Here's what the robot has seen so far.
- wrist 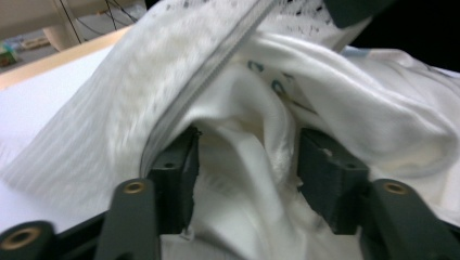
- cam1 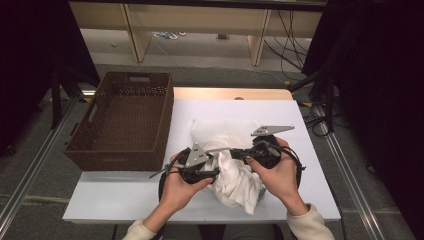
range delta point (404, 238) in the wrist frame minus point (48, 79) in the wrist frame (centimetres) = -28
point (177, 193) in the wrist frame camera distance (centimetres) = 7
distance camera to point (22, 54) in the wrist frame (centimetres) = 149
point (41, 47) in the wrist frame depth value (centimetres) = 156
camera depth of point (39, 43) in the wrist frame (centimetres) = 155
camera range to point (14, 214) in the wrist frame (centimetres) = 19
